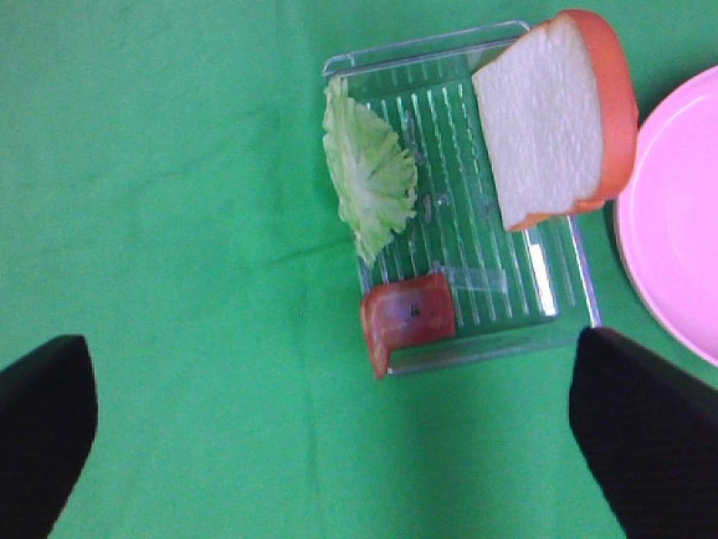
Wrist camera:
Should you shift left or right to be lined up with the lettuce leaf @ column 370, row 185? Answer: right
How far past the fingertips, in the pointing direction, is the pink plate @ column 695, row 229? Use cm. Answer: about 27.1 centimetres
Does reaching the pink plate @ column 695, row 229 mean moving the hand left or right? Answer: right
